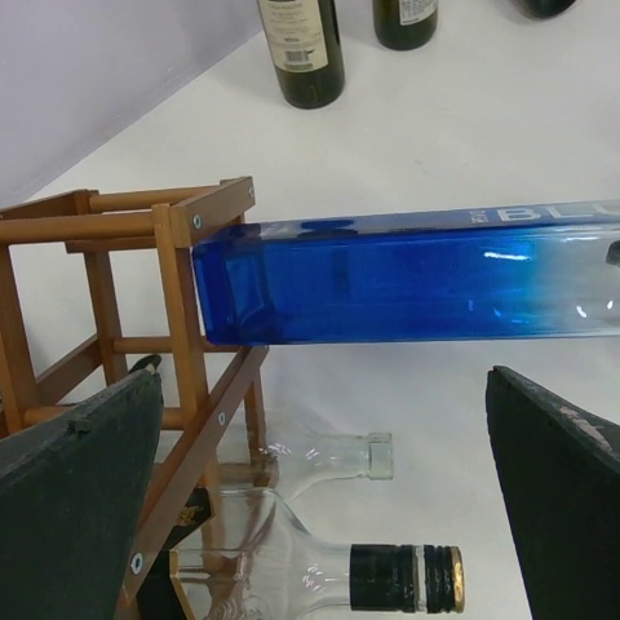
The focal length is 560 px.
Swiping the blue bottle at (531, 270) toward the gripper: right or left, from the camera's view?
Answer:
left
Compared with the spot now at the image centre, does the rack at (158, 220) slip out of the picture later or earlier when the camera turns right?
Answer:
earlier
